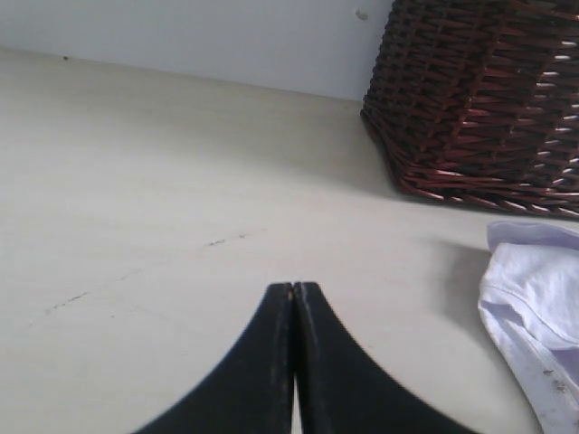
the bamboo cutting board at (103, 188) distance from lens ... Not in the image.
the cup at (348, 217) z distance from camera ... Not in this picture.
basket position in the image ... (479, 100)
